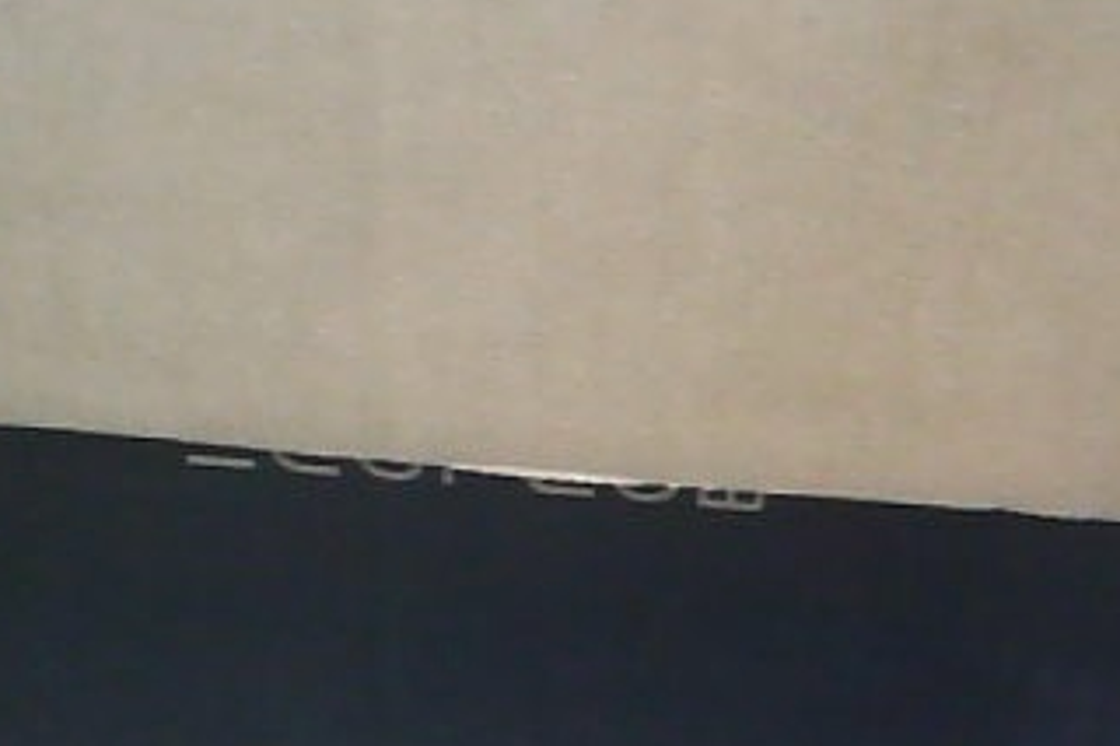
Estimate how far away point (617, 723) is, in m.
0.271
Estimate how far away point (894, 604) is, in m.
0.257
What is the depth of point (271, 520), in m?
0.254
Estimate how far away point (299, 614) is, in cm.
26.2
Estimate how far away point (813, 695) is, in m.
0.267
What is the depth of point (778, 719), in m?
0.269
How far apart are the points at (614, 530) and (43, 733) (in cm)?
10.3
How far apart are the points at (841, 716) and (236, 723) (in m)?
0.096
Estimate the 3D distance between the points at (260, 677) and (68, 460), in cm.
4.4
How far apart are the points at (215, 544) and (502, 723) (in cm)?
5.2
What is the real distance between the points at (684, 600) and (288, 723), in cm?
6.8
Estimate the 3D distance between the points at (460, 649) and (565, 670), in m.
0.016
